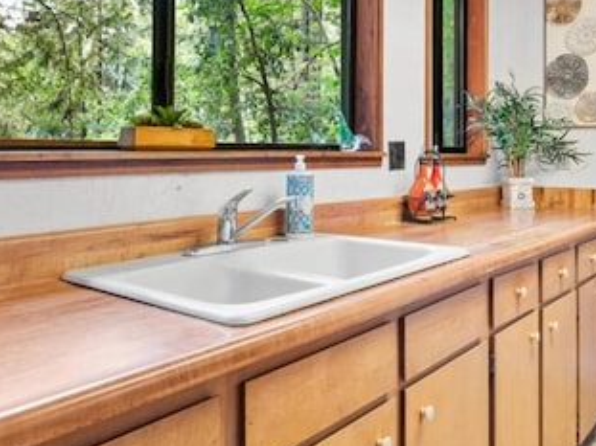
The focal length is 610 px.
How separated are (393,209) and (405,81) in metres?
0.51

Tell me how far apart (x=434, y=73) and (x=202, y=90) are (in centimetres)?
135

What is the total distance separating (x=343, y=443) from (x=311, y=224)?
0.76 metres

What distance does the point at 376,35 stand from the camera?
6.96 feet

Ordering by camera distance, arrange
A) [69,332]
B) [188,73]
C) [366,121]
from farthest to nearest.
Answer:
[366,121] → [188,73] → [69,332]

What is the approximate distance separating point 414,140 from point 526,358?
96 centimetres

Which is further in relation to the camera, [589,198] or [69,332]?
[589,198]

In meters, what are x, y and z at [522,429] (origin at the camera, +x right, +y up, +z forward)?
(0.63, -0.58, 1.74)

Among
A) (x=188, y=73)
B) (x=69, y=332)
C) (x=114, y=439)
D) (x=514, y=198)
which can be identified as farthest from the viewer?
(x=514, y=198)

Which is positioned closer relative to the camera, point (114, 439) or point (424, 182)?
point (114, 439)

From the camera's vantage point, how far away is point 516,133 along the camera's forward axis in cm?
269

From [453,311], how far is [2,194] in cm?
97

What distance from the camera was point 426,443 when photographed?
51.7 inches

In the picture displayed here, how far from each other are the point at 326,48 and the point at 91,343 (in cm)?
158

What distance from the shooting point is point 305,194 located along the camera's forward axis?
171cm

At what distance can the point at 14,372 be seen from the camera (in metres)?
0.73

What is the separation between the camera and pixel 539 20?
2.90 metres

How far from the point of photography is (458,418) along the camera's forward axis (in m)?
1.43

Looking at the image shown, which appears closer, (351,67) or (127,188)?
(127,188)

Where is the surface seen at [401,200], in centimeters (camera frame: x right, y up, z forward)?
(39, 9, 225)

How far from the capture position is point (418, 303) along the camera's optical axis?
1.27m

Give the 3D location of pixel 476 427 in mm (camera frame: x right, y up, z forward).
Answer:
(434, -489, 1499)

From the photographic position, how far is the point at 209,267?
140 centimetres
